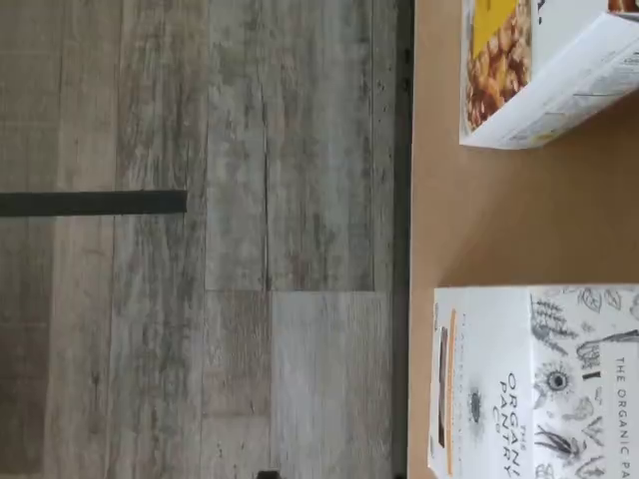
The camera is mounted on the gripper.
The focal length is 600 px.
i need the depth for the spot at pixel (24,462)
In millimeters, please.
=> about 459 millimetres
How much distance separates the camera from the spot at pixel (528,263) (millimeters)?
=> about 412 millimetres
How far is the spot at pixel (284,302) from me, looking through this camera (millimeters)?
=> about 476 millimetres
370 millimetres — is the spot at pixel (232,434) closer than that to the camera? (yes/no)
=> no
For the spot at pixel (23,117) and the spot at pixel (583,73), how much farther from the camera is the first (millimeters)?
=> about 212 millimetres
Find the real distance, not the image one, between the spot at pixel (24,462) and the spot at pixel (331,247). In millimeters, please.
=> about 286 millimetres
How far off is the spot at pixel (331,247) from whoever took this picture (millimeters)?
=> about 482 millimetres
